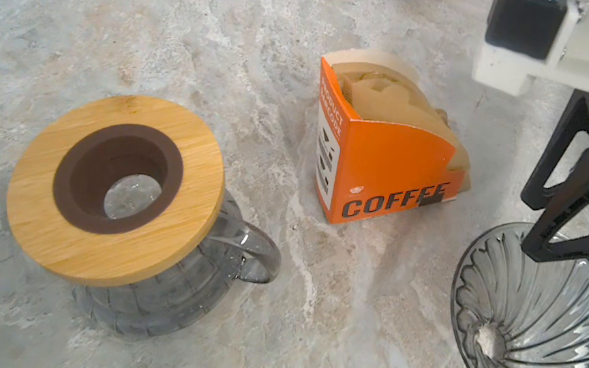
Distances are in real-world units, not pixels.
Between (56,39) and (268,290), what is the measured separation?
0.931 ft

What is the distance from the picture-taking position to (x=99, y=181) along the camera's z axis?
0.273 m

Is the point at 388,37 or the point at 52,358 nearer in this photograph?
the point at 52,358

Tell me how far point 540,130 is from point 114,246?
1.212 ft

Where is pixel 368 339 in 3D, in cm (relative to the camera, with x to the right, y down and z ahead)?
(5.5, 10.1, 32.8)

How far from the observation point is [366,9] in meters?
0.471

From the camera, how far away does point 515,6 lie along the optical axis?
18.9 centimetres

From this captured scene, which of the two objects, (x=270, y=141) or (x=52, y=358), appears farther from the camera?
(x=270, y=141)

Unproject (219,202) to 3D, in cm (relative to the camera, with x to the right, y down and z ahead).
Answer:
(-3.7, 0.8, 25.7)

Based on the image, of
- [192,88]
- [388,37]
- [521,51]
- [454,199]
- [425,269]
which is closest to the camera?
[521,51]

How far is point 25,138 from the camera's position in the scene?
1.301ft

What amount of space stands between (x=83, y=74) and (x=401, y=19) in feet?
0.989

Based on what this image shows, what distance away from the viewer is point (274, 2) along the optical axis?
0.470m

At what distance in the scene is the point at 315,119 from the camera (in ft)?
1.342

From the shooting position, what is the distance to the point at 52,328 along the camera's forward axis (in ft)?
1.098

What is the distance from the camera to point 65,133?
0.887ft

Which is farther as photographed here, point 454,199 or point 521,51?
point 454,199

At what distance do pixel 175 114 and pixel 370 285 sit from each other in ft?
0.582

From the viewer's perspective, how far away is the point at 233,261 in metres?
0.321

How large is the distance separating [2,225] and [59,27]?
176mm

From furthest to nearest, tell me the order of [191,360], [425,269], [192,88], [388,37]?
1. [388,37]
2. [192,88]
3. [425,269]
4. [191,360]

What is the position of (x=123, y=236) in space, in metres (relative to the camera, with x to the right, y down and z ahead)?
(-0.079, 0.023, 0.245)

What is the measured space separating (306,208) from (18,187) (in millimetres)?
185
